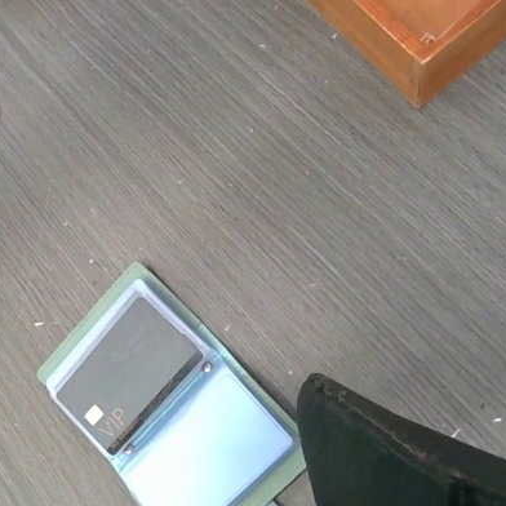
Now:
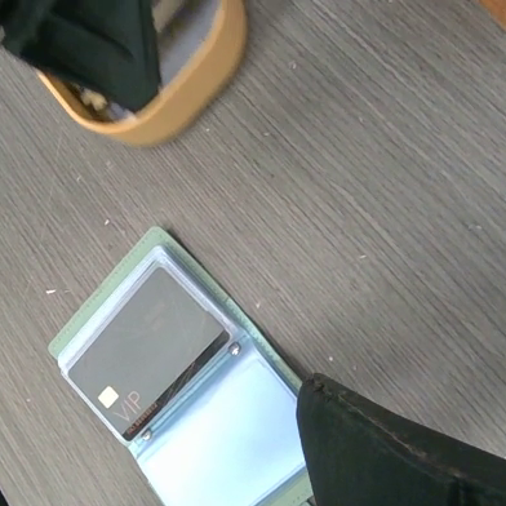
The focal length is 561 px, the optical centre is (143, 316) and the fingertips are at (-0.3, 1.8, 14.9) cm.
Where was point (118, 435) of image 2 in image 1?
[102, 450]
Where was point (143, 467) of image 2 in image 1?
[126, 480]
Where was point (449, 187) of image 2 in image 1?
[380, 227]
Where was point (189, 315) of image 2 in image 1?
[167, 338]
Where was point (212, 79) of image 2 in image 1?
[183, 141]
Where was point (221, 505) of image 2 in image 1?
out of view
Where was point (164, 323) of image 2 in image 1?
[145, 346]
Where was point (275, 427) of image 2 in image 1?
[246, 435]
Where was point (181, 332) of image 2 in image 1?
[160, 353]
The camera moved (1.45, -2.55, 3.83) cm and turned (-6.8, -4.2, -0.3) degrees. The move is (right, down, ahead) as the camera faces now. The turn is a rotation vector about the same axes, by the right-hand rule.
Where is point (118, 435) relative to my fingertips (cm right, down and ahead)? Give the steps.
Same point in image 1: (102, 450)
Lens distortion: small
With the camera's turn undone = (102, 450) rotated by (6.8, 4.2, 0.3) degrees = (143, 381)
Disparity in y = 381 - 435 = -54 px
Pixels from centre = 381 - 316 = 65 px
Depth = (focal length * move down - pixels from centre * move ahead) / disparity = (561 * (-2.55) - 65 * 3.83) / (-54) = (-1430.55 - 248.95) / (-54) = -1679.5 / (-54) = 31.1 cm
Right of the camera = (x - centre x) * depth / focal length = (118 - 143) * 31.1 / 561 = -1.4 cm
Down from the camera = (y - centre y) * depth / focal length = (435 - 316) * 31.1 / 561 = 6.6 cm
Offset = (right, down, depth) - fingertips = (-1.4, 6.6, 31.1) - (-0.3, 1.8, 14.9) = (-1.1, 4.8, 16.2) cm
Between the fingers? no
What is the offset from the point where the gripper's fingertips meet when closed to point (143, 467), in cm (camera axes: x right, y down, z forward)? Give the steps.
Same point in image 1: (126, 480)
Lens distortion: small
With the camera's turn undone = (126, 480) rotated by (6.8, 4.2, 0.3) degrees = (166, 410)
Disparity in y = 410 - 467 = -57 px
Pixels from centre = 410 - 316 = 94 px
Depth = (focal length * move down - pixels from centre * move ahead) / disparity = (561 * (-2.55) - 94 * 3.83) / (-57) = (-1430.55 - 360.02) / (-57) = -1790.57 / (-57) = 31.4 cm
Right of the camera = (x - centre x) * depth / focal length = (143 - 143) * 31.4 / 561 = 0.0 cm
Down from the camera = (y - centre y) * depth / focal length = (467 - 316) * 31.4 / 561 = 8.5 cm
Offset = (right, down, depth) - fingertips = (0.0, 8.5, 31.4) - (-0.3, 1.8, 14.9) = (0.3, 6.7, 16.5) cm
Between the fingers? no
